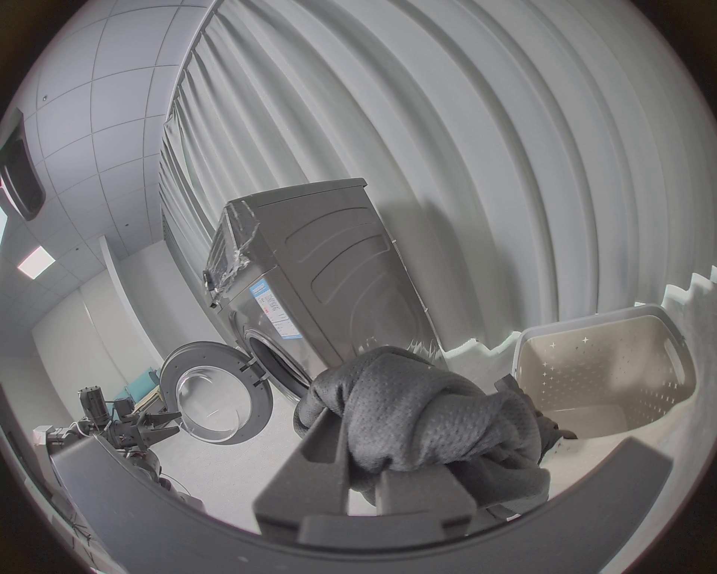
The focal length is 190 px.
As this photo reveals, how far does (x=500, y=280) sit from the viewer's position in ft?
2.128

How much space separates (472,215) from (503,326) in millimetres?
487

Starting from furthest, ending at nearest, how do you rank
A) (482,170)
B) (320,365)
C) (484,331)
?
(484,331) > (482,170) > (320,365)

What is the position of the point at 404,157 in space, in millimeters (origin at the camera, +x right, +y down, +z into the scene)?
(162, -452, 595)

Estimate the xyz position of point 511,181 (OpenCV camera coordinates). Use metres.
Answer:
(0.451, -0.310, 0.436)

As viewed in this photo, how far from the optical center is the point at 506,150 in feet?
1.269

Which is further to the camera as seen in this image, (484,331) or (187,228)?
(187,228)

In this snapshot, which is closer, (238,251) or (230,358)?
(238,251)

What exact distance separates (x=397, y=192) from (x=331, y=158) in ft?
1.109

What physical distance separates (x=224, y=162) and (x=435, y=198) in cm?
134.9

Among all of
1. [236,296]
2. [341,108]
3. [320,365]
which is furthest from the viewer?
[341,108]

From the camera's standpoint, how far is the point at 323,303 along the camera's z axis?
1.085 feet

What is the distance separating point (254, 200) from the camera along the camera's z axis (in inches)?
10.68

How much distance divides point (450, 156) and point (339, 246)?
1.659 feet

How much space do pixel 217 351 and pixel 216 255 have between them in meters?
0.429

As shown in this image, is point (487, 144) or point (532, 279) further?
point (532, 279)

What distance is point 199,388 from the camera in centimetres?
54.2

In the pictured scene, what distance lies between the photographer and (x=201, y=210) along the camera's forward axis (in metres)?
1.448

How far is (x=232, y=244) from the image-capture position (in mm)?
258

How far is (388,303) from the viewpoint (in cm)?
47.3

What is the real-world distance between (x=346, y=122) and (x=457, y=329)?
3.214 ft

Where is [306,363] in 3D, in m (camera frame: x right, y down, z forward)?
(-0.099, 0.146, 0.347)

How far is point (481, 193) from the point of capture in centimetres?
55.5
